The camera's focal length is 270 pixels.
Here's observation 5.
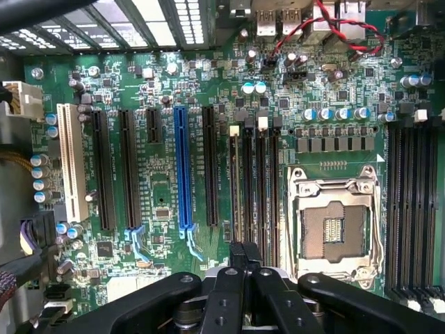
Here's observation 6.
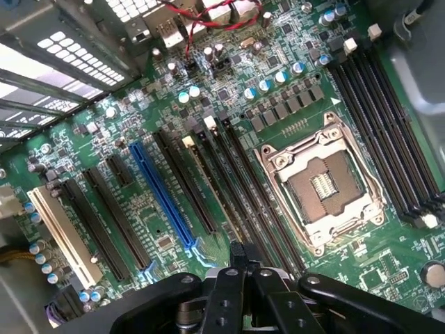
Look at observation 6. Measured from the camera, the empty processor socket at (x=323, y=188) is 220 mm away.
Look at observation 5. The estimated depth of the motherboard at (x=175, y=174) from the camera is 213 mm.
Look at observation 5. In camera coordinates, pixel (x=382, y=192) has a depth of 218 mm.
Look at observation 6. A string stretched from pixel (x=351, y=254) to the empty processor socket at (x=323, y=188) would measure 60 mm.
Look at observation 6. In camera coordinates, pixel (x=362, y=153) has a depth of 219 mm.
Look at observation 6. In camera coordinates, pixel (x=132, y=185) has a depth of 218 mm.
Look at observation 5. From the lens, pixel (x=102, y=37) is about 180 mm away.
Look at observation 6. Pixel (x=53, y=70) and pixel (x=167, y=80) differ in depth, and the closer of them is pixel (x=53, y=70).
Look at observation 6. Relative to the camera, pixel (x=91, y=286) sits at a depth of 221 mm.
